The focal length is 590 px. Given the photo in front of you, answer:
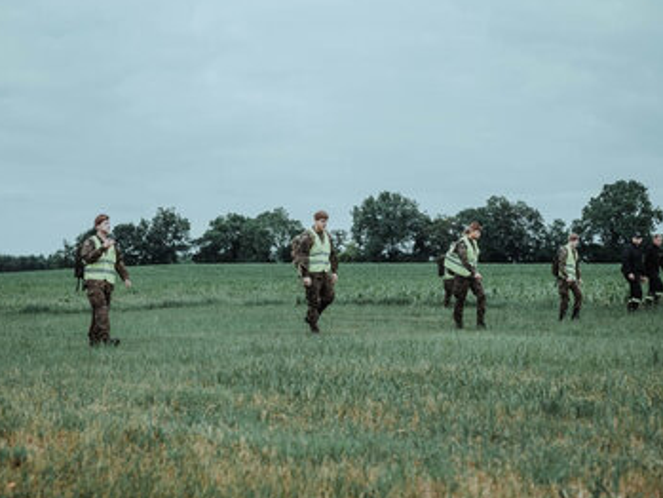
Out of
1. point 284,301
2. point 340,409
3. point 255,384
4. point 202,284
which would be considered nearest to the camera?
point 340,409

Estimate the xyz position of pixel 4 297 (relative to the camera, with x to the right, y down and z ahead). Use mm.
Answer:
(-17959, 2703, 32124)

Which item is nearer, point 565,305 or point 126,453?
point 126,453

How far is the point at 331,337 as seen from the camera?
12.7m

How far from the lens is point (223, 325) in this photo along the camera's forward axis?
659 inches

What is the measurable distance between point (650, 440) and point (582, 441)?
2.01 ft

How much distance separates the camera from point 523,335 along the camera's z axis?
13221mm

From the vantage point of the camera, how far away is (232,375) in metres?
8.01

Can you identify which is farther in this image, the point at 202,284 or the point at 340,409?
the point at 202,284

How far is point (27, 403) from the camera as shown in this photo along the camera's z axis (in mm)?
6193

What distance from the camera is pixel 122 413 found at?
235 inches

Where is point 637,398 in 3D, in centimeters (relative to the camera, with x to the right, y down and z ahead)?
(334, 164, 650)

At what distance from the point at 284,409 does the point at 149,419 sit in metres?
1.39

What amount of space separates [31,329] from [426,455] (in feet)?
48.9

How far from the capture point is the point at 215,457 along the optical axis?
4552 millimetres

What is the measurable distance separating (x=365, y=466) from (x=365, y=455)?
31 cm

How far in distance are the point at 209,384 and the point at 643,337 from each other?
393 inches

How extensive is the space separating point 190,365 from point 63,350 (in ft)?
12.4

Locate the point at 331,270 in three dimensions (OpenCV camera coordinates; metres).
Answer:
(-0.01, 0.55, 14.46)

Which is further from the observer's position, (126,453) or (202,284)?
(202,284)

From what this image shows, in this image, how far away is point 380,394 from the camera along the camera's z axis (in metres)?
6.74

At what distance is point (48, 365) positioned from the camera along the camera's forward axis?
29.9 feet

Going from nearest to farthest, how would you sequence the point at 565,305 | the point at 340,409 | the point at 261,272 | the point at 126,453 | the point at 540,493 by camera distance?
the point at 540,493 < the point at 126,453 < the point at 340,409 < the point at 565,305 < the point at 261,272
